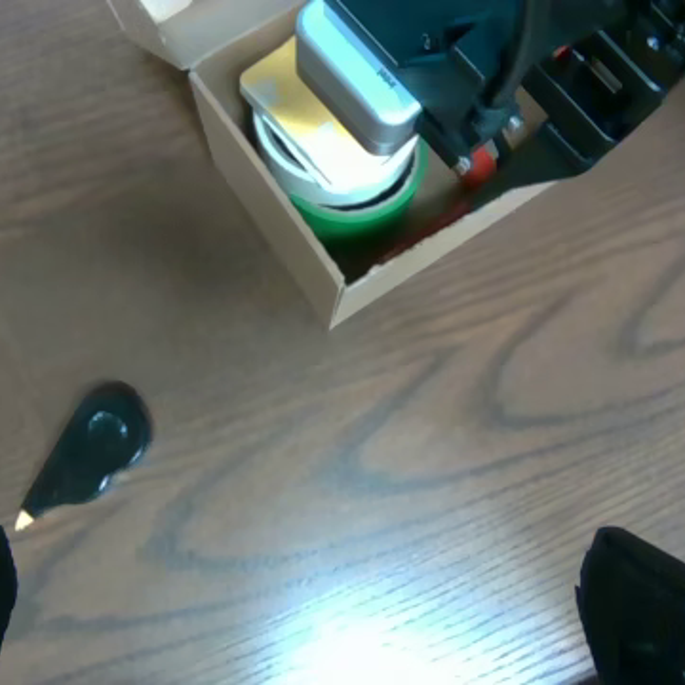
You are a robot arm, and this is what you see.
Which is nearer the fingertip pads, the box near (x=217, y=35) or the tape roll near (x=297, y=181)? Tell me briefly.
The nearer one: the tape roll.
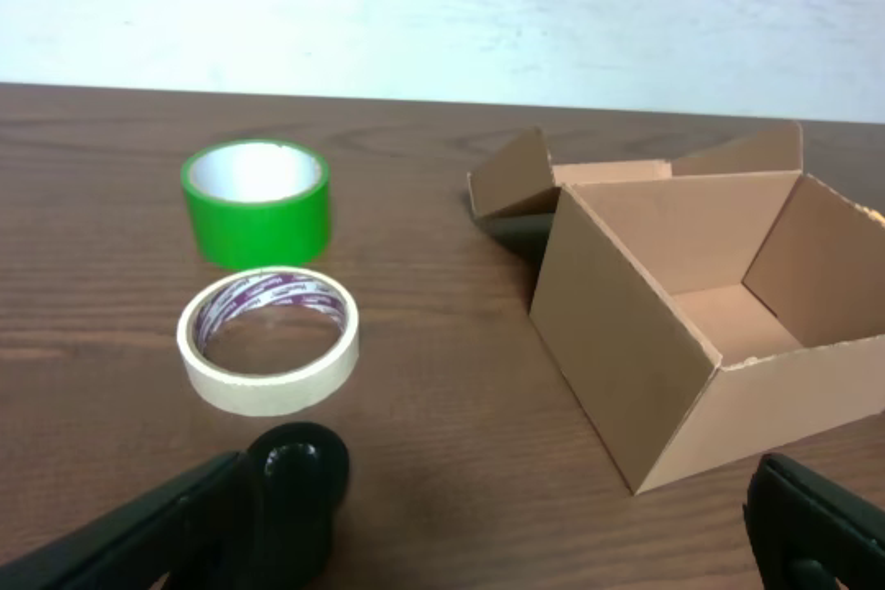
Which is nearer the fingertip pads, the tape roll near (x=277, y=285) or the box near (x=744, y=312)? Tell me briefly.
The nearer one: the tape roll.
